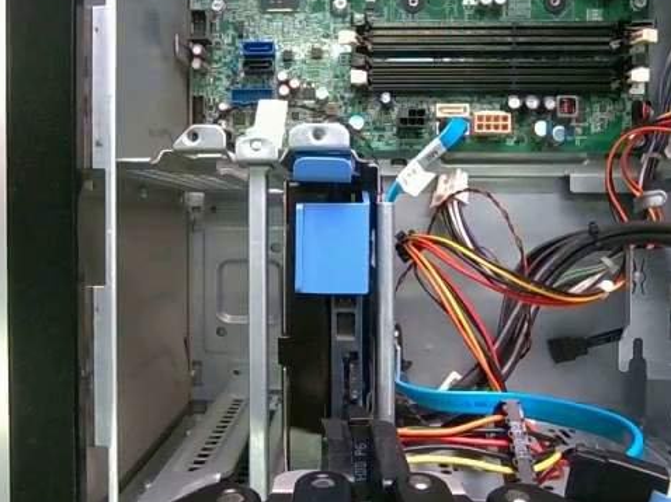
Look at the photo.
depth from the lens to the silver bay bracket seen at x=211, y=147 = 158 mm
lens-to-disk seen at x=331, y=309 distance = 165 mm
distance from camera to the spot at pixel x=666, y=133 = 277 mm
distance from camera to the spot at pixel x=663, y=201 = 262 mm
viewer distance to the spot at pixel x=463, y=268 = 240 mm
